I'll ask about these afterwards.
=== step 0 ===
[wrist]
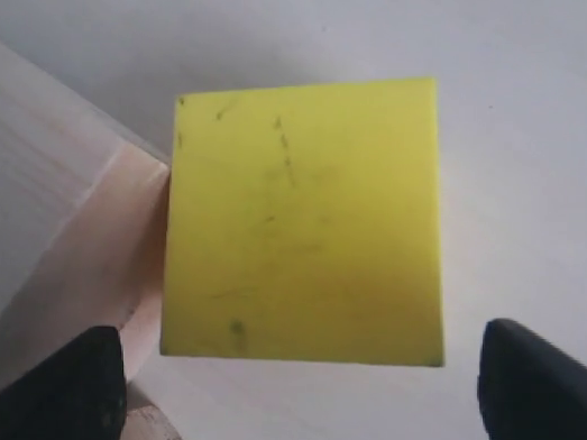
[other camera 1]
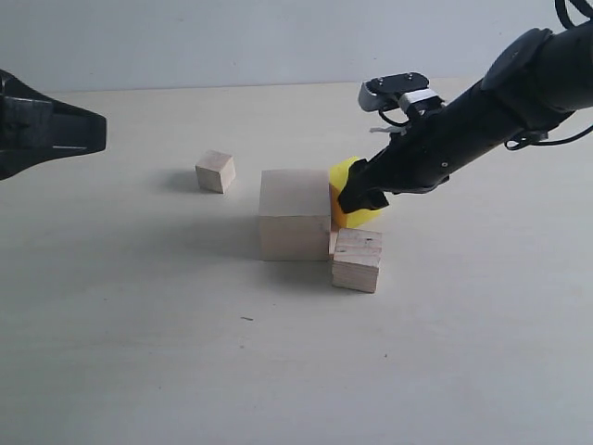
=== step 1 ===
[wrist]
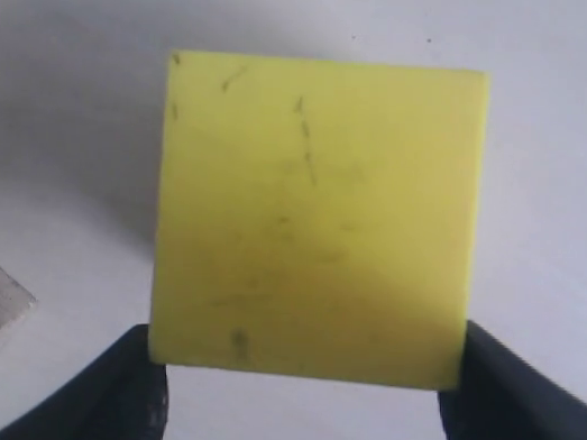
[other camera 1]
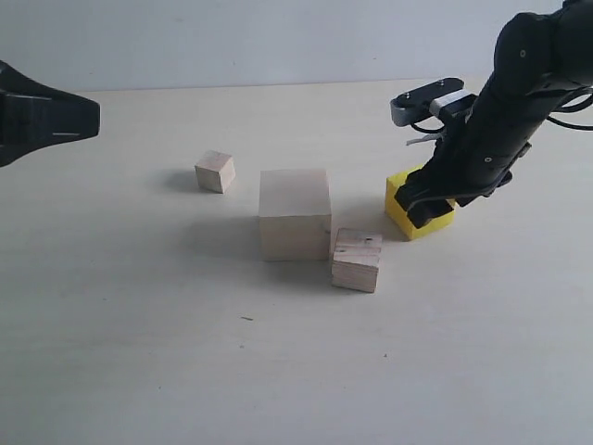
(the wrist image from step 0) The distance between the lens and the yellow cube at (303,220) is 12 centimeters.
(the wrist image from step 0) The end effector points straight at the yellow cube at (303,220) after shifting 0 centimeters right and 3 centimeters up.
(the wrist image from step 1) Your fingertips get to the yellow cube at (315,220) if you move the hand 0 centimeters right, 4 centimeters up and 1 centimeter back.
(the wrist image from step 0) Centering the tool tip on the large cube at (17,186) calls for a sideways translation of 6 centimeters left.
